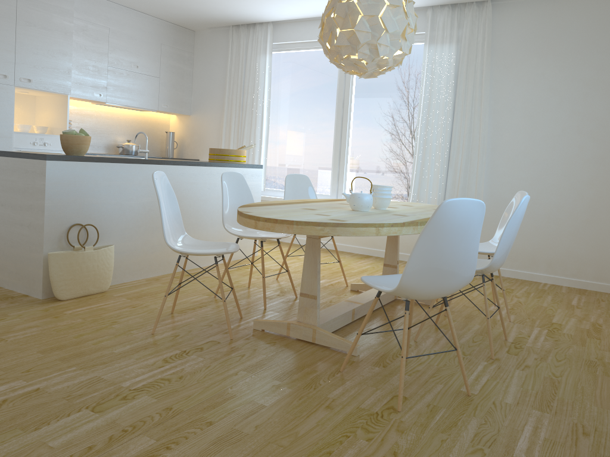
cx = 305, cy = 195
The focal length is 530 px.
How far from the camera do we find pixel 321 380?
2446mm

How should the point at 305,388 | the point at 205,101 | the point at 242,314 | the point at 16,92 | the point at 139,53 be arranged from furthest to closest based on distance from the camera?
the point at 205,101
the point at 139,53
the point at 16,92
the point at 242,314
the point at 305,388

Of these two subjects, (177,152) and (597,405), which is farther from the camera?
(177,152)

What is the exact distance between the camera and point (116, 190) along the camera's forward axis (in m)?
3.88

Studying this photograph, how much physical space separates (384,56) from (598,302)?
9.30 feet

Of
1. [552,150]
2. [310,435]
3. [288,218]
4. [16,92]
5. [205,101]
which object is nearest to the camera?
[310,435]

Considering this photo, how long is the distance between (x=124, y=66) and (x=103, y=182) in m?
2.97

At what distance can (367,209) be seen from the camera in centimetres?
323

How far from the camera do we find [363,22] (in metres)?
3.17

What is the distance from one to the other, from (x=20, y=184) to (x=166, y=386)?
2028mm

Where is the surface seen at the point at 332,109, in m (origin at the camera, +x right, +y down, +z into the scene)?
(0.32, -1.03, 6.29)

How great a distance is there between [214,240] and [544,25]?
372 cm

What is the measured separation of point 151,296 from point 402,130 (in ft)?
11.1

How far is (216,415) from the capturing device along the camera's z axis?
2.06 metres

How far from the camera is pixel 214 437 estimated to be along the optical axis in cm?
189

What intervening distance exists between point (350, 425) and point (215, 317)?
1.46m

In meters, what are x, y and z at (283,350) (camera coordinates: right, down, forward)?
(-0.11, 0.83, 2.81)

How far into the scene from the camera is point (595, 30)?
15.7 feet

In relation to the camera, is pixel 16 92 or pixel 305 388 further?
pixel 16 92

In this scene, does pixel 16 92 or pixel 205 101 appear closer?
pixel 16 92

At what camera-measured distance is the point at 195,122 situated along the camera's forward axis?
7.27 m

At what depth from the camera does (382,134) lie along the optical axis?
19.6 feet

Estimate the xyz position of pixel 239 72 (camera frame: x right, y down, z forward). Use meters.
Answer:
(-0.84, -1.58, 6.77)
